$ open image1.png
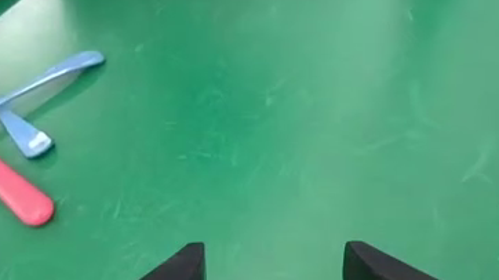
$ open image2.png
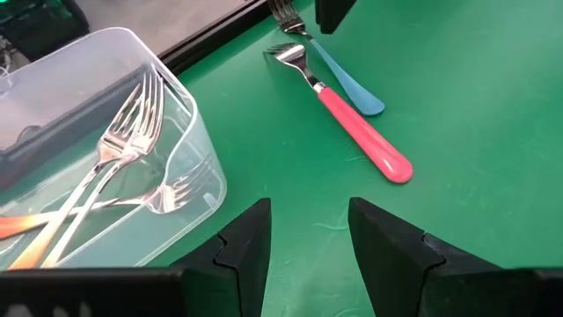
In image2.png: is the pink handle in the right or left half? Right
